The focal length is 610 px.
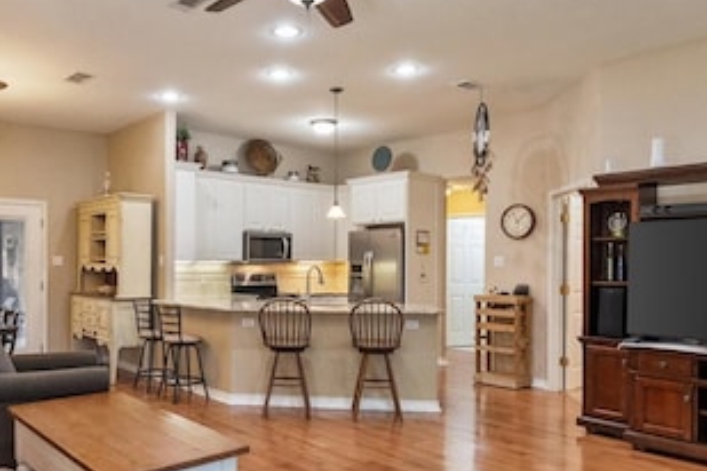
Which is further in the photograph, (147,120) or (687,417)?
(147,120)

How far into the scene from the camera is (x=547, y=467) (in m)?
3.99

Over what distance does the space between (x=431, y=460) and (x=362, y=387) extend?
125 cm

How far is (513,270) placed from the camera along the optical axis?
23.0 ft

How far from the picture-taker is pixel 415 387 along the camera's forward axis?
17.3ft

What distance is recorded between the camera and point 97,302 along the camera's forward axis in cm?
654

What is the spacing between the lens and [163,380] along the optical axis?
5.69 m

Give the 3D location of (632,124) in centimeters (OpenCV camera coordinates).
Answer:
(215, -86, 521)

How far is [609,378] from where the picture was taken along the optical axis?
4798mm

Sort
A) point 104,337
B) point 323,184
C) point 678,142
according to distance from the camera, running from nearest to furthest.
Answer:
point 678,142, point 104,337, point 323,184

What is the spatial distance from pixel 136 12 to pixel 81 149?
3.95m

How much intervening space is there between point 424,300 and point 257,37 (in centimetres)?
423

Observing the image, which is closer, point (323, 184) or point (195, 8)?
point (195, 8)

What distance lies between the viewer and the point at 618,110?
530 cm

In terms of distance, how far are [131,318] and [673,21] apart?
5.53m

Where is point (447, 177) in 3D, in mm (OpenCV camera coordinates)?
(1105, -708, 7918)

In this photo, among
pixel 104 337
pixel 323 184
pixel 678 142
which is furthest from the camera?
pixel 323 184

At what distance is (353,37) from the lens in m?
4.62

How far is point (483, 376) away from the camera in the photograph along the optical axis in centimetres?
684

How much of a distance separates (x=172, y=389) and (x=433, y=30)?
409 centimetres

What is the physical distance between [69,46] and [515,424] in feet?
15.2

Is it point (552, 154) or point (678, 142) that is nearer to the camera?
point (678, 142)

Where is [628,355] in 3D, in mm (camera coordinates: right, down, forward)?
(1919, 878, 4615)
